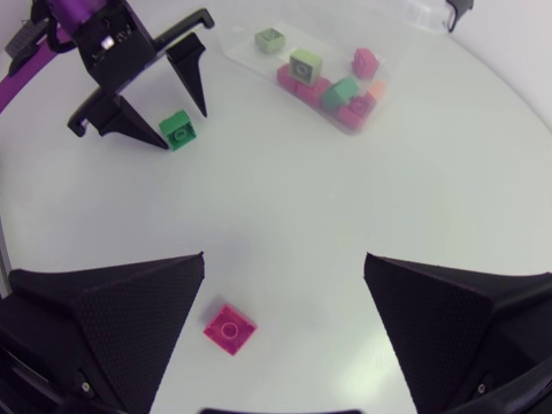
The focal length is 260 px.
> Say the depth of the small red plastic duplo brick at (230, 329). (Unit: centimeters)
19.2 cm
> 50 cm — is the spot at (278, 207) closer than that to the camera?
yep
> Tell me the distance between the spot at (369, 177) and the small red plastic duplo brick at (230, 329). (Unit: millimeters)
199 mm
